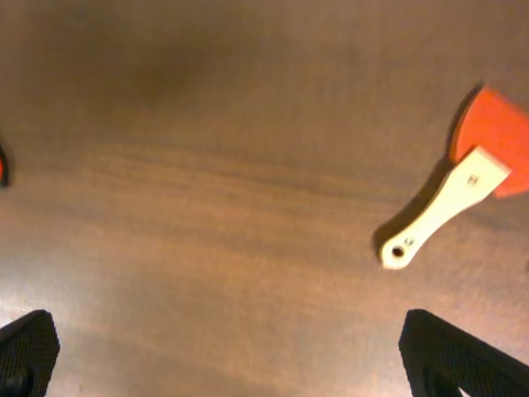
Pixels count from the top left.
how far till the fingertips are even with the beige handle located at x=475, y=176
(a) 219 millimetres
(b) 964 millimetres
(c) 459 millimetres

a

Tell me the sideways distance I'd have to cover to line up with the beige handle.
(a) 218 millimetres to the right
(b) 218 millimetres to the left

a

